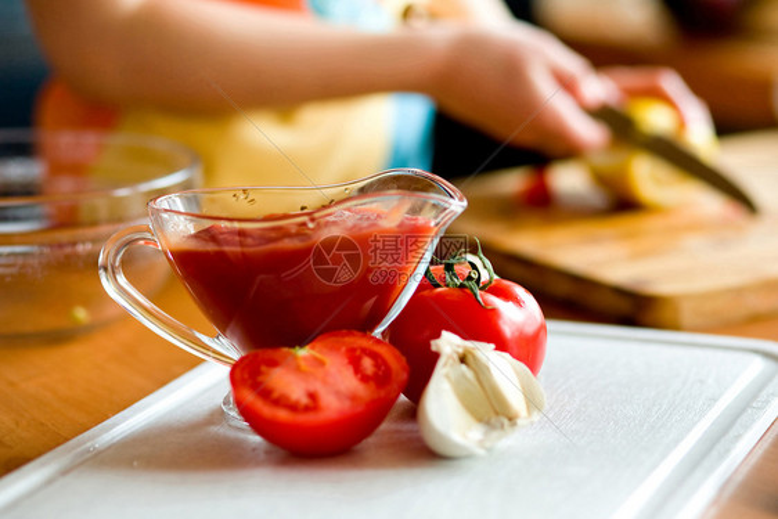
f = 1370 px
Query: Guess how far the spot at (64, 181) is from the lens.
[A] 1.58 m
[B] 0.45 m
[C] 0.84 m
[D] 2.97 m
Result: [C]
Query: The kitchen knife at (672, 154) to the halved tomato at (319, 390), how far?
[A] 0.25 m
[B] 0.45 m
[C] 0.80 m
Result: [B]
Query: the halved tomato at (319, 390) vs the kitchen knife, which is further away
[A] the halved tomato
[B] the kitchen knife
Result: [B]
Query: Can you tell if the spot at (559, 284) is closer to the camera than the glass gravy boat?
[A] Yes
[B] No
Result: [B]
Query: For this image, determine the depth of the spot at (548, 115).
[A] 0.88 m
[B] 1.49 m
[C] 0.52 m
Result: [A]
